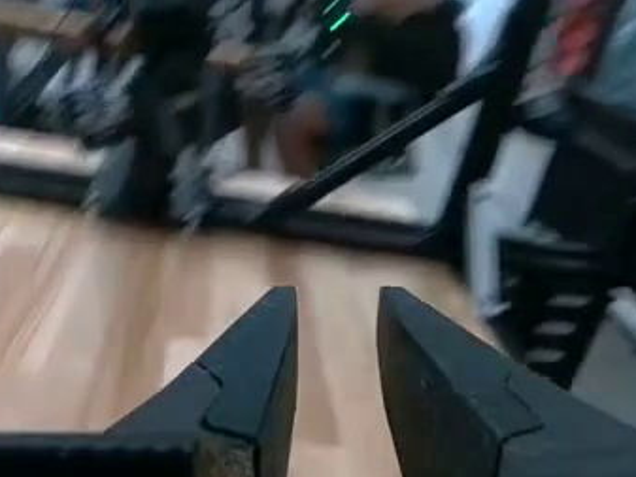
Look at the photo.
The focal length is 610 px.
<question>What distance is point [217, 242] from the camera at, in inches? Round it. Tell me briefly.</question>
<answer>The camera is separated from point [217, 242] by 26in.</answer>
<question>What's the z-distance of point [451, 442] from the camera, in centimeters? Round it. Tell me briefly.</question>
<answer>The camera is separated from point [451, 442] by 7cm.</answer>
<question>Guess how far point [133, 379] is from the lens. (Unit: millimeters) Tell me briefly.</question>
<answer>Seen from the camera, point [133, 379] lies at a depth of 453mm.</answer>
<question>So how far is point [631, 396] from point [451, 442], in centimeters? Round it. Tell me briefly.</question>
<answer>The actual distance between point [631, 396] and point [451, 442] is close to 245cm.</answer>
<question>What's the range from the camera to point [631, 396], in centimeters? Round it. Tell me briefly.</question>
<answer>The estimated depth of point [631, 396] from the camera is 221cm.</answer>
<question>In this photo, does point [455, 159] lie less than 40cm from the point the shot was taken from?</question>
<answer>nope</answer>
